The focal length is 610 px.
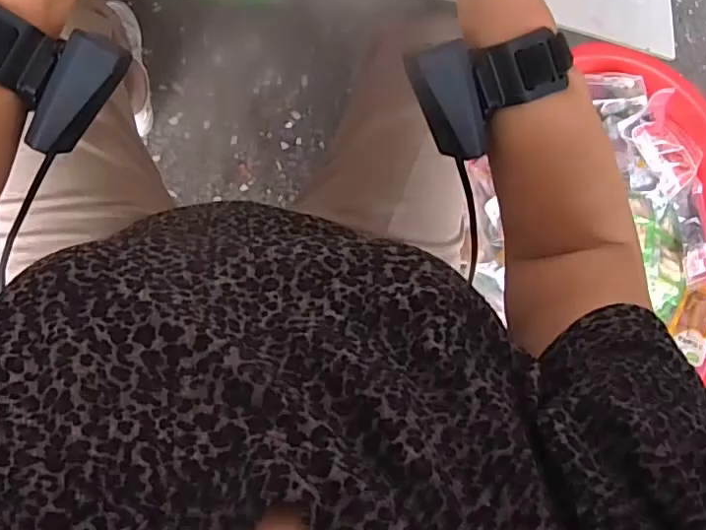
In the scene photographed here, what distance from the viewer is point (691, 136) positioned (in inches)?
35.55

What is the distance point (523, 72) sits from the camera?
12.40 inches

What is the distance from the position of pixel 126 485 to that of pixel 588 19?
0.53 meters

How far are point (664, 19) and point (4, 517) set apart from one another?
63.7 centimetres

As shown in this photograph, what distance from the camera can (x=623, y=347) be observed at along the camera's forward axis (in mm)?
250

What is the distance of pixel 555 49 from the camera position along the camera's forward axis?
312 mm

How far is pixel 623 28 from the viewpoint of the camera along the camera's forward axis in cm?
50.2

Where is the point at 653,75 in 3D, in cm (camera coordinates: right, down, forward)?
(50.3, -27.7, 85.7)

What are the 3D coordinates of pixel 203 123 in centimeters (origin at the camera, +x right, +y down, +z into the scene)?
(-22.4, -21.3, 87.4)

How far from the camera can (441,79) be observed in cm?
32.0

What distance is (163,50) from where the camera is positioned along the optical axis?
33.31 inches

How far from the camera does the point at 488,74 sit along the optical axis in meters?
0.33

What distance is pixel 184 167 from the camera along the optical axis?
87.5 cm

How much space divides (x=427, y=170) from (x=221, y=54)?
0.51 metres

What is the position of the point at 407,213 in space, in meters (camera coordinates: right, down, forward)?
(0.046, -0.042, 0.502)
